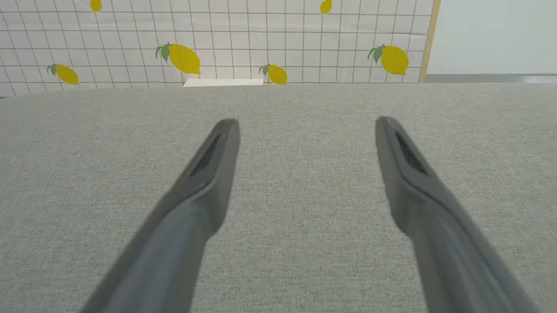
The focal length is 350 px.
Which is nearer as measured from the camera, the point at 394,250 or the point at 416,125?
the point at 394,250

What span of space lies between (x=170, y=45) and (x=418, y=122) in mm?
776

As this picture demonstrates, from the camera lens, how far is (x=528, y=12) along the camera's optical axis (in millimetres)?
1037

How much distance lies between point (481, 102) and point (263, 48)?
2.141 feet

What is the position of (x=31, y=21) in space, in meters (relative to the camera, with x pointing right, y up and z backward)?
(-0.665, 0.361, -0.913)

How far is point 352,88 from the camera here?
18.38 inches

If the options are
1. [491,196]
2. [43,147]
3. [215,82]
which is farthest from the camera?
[215,82]

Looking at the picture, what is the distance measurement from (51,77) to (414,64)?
1.055 meters

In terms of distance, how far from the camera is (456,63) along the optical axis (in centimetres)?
114.7

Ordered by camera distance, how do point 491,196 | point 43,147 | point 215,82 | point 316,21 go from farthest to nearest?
point 215,82 → point 316,21 → point 43,147 → point 491,196

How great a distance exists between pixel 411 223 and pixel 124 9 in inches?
39.15

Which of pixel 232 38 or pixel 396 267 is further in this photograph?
pixel 232 38

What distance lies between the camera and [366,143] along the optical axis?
0.356 m

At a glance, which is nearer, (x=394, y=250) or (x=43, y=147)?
(x=394, y=250)

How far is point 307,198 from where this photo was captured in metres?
0.298

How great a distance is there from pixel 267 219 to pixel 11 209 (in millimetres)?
212

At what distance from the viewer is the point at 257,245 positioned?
10.45 inches

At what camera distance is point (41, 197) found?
0.312 meters

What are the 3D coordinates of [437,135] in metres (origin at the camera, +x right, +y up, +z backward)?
(0.168, 0.022, -0.366)

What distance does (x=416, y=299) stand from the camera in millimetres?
229

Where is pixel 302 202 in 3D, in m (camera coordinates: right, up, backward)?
(0.020, -0.037, -0.296)

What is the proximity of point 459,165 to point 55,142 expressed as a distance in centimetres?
41.2

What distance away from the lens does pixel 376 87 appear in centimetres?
46.9
